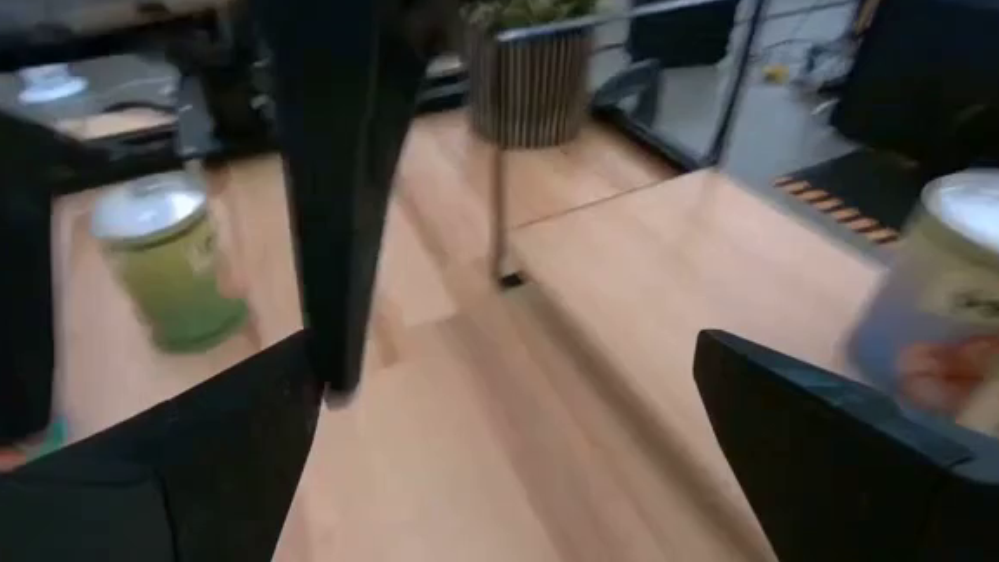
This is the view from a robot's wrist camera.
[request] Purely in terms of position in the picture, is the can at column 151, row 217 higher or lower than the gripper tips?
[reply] higher
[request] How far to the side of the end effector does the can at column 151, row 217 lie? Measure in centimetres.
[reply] left by 19.2 cm
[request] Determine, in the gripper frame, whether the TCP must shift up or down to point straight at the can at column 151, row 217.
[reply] down
